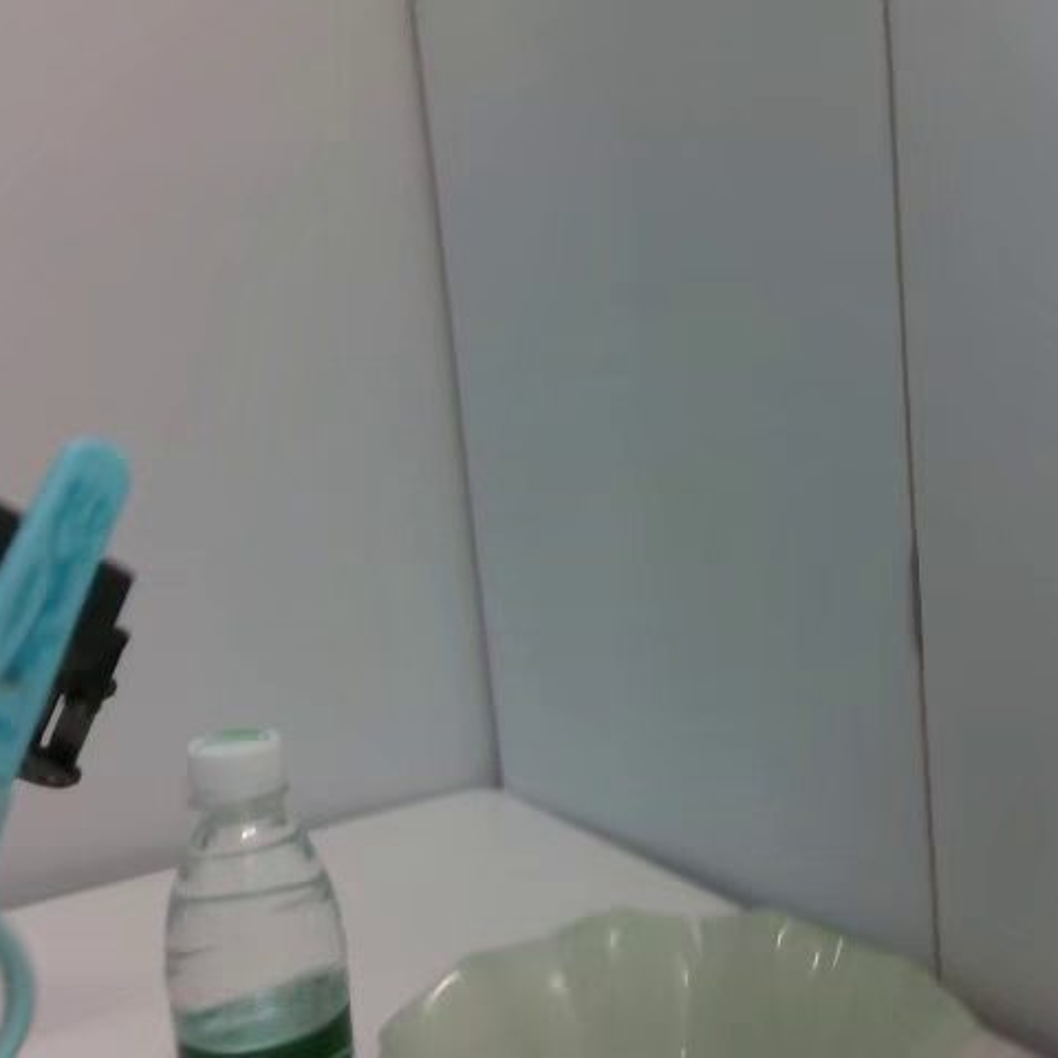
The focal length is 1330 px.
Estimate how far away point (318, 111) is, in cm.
86.4
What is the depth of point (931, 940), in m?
0.62
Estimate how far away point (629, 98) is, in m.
0.71
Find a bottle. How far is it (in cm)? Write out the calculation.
Location: (250, 924)
Endpoints: (168, 902), (333, 891)
Size in pixels = √((333 - 168)² + (902 - 891)²) = 165 px
True size ≈ 5.4 cm
Distance = focal length × true size / size in pixels = 1330 × 5.4 / 165 = 43.5 cm
